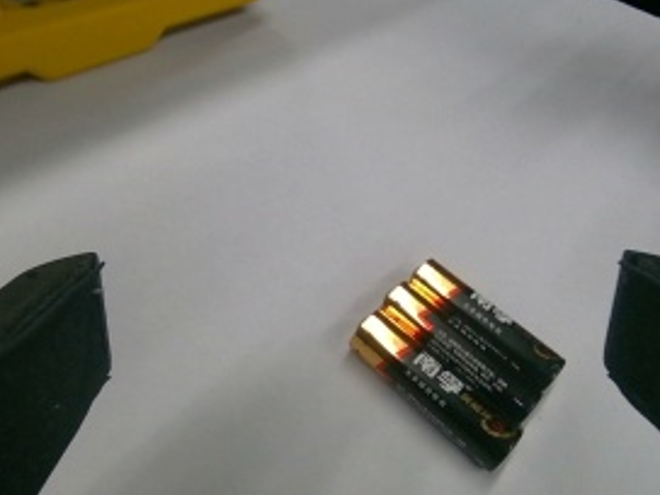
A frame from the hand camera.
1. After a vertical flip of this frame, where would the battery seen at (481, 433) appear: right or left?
right
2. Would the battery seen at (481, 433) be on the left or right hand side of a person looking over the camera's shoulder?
right
